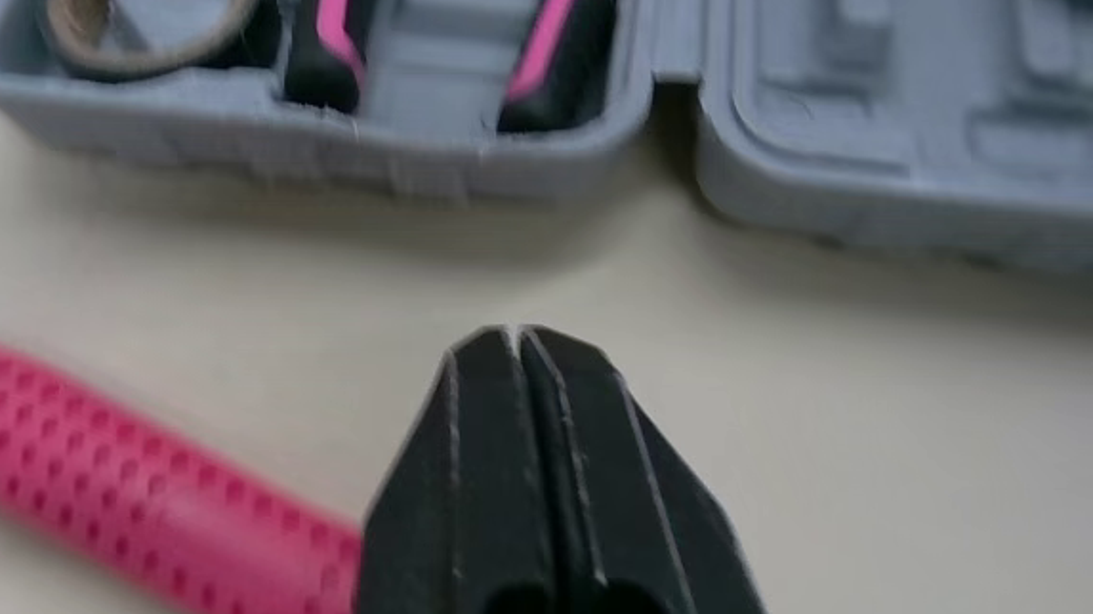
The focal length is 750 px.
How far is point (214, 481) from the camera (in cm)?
10.3
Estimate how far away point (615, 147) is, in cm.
11.3
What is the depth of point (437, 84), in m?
0.130
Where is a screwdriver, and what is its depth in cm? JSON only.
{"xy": [250, 559], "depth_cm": 9.7}
